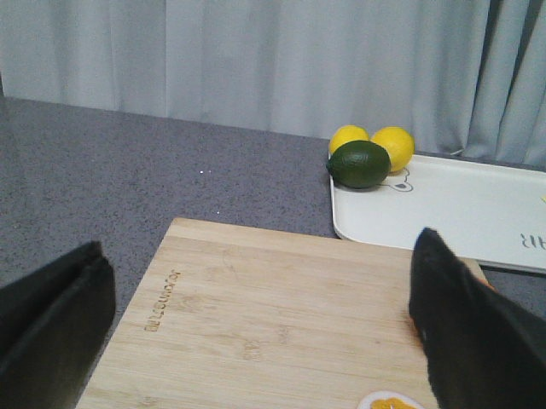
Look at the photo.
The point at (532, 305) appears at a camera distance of 42 cm.
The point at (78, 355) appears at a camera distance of 8 cm.
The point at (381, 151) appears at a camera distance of 57 cm.
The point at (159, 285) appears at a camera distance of 37 cm.
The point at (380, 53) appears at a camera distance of 67 cm.
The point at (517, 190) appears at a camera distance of 65 cm.
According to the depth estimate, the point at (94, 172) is 56 cm from the camera.
